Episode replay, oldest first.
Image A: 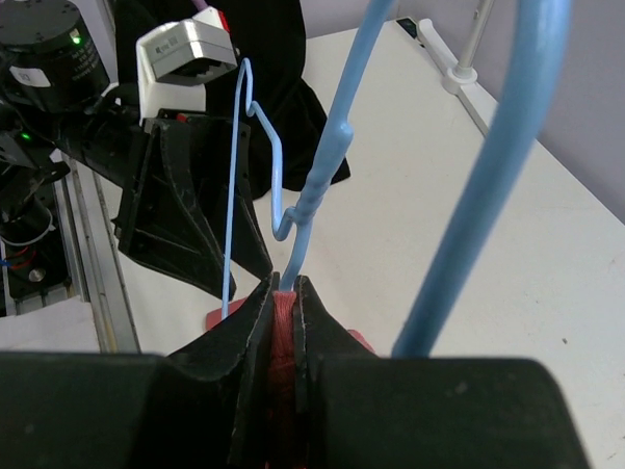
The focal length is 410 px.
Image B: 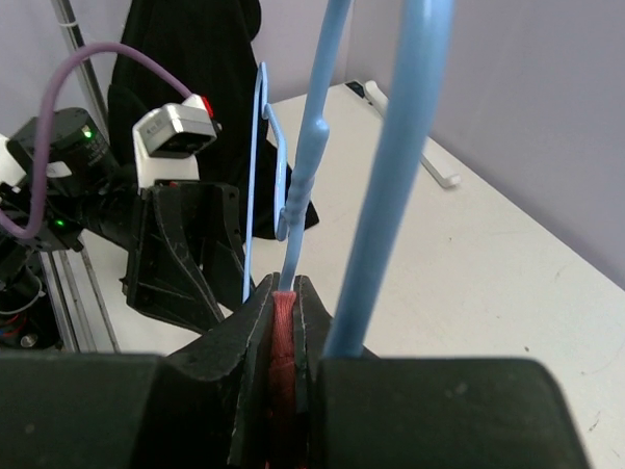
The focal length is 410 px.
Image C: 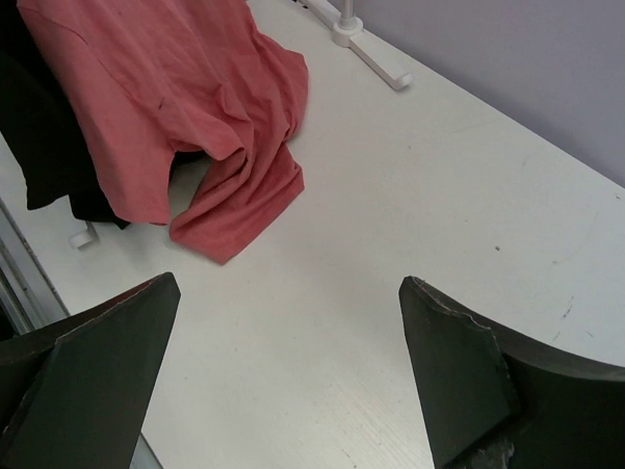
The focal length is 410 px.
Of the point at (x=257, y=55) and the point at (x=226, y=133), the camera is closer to the point at (x=226, y=133).
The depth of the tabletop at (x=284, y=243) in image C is 0.562 m.
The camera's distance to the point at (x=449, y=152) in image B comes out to 0.870 m.
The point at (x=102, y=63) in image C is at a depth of 0.385 m.
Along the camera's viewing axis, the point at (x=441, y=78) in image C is 0.725 m out.
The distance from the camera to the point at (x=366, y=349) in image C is 0.486 m.
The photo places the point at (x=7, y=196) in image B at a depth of 0.348 m.
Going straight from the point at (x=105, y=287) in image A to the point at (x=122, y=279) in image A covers 0.024 m.
